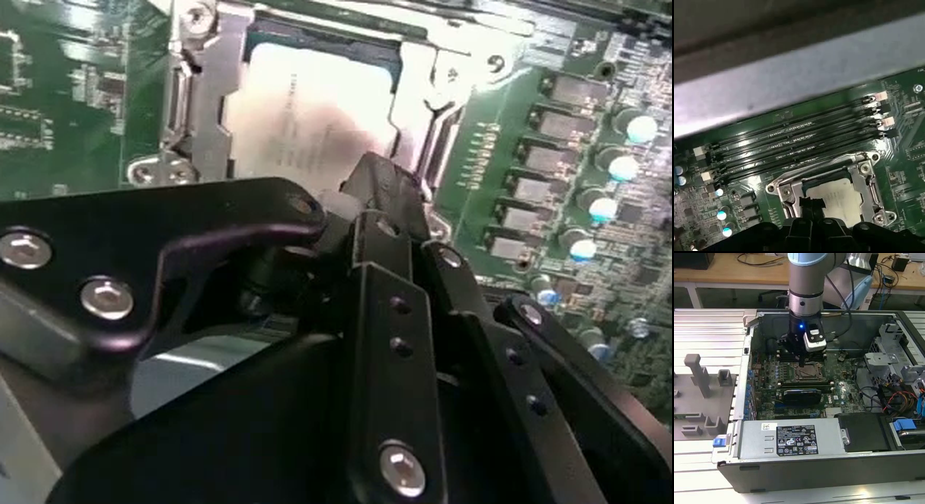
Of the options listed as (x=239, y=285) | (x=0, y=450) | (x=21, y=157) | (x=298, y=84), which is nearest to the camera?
(x=0, y=450)

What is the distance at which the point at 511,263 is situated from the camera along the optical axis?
195 mm

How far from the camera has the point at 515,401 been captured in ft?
0.274

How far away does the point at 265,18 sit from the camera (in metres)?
0.150

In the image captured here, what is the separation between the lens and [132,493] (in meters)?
0.057

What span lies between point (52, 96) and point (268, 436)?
5.52 inches

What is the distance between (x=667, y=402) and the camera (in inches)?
8.94

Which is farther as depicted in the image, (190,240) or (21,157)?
(21,157)

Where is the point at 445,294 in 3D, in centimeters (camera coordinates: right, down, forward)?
(2.1, 0.8, 11.2)

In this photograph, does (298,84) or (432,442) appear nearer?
(432,442)

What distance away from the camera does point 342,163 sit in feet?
0.554

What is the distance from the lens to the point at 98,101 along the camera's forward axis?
0.167 meters

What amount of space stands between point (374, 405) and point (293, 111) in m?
0.108

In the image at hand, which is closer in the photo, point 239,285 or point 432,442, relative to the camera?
point 432,442

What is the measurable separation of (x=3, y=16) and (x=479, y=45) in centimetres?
13.2

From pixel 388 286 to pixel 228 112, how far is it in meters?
0.088

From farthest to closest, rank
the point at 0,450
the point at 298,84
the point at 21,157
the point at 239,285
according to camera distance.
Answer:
the point at 21,157
the point at 298,84
the point at 239,285
the point at 0,450

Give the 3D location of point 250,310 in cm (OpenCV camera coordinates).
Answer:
(-1.6, 1.1, 10.7)

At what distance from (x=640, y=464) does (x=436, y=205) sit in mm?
105

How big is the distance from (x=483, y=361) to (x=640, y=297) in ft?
0.455

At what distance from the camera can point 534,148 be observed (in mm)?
167

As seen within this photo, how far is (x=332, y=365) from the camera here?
0.085 metres

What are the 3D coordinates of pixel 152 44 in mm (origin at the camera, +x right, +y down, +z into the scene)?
(-51, -59, 159)
